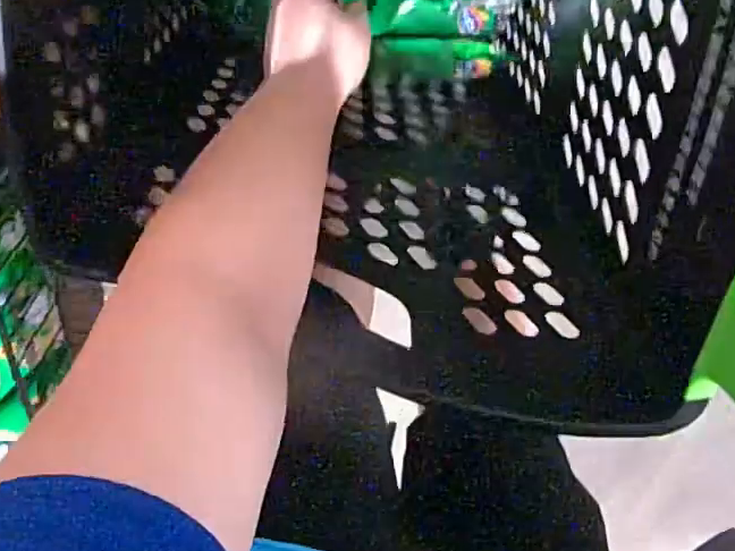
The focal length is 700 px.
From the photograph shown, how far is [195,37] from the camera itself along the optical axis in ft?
2.33

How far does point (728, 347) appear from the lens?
0.33m

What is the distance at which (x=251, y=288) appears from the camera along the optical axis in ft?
0.98

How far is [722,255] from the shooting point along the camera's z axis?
34.5cm

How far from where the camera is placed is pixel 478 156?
0.64 m

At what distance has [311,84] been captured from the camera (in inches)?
16.15
